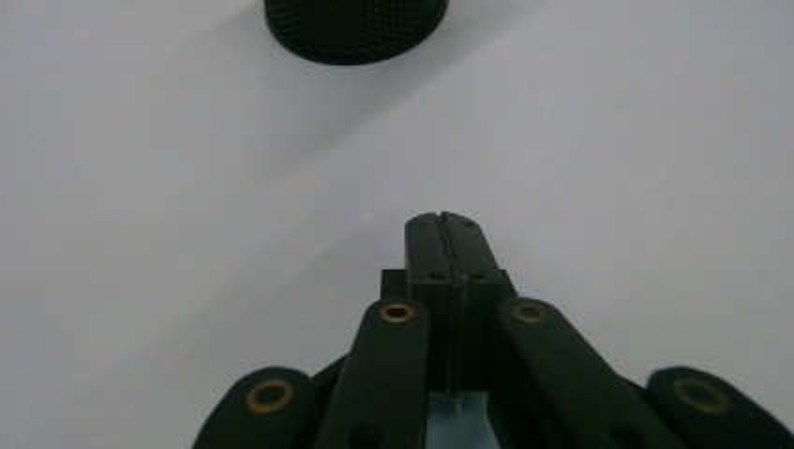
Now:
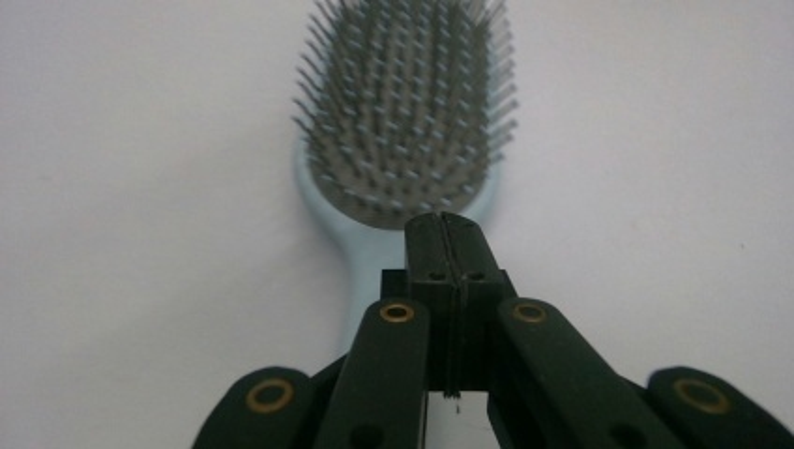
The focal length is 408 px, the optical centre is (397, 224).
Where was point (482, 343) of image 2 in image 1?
on the gripper
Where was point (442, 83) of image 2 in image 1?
out of view
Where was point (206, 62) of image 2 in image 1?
out of view
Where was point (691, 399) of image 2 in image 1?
on the gripper
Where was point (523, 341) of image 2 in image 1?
on the gripper
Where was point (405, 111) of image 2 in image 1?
out of view
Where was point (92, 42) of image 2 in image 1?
out of view
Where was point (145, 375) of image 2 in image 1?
out of view
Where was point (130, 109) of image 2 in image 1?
out of view
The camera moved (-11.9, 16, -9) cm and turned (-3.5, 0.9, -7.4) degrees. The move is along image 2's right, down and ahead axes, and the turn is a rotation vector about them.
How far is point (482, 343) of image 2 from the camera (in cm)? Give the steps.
Same point in image 1: it moves with the camera, so can't triangulate
Estimated depth ≈ 7.8 cm
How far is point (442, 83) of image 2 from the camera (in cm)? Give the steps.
Same point in image 1: out of view, so can't triangulate
Estimated depth ≈ 10.1 cm
